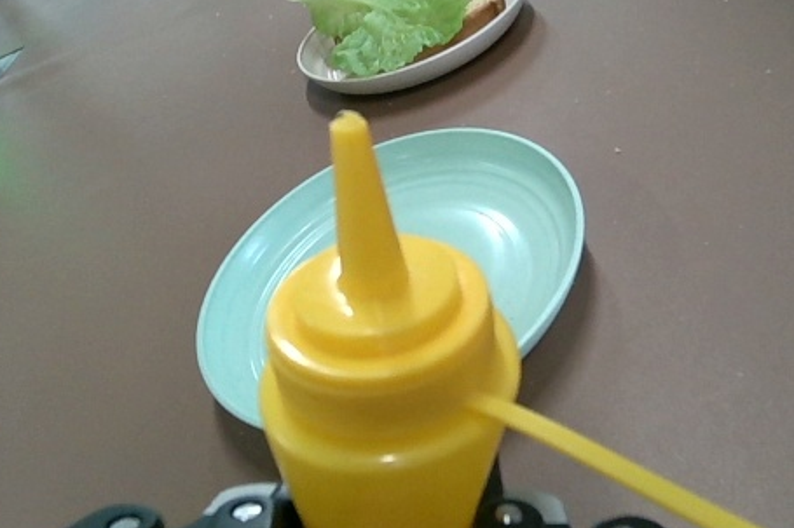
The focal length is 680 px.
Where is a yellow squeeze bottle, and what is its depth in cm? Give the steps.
Pixel: (388, 335)
Edges: (268, 346), (467, 405)
Size in pixels = √((467 − 268)² + (405 − 346)²) = 208 px
Actual size ≈ 3.0 cm
Depth = focal length × actual size / size in pixels = 680 × 3.0 / 208 = 9.8 cm
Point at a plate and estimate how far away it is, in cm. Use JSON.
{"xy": [485, 192], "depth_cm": 36.8}
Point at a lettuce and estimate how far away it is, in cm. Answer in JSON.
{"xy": [381, 27], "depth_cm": 50.3}
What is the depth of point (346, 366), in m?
0.09
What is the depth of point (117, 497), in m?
0.30
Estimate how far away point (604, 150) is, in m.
0.38
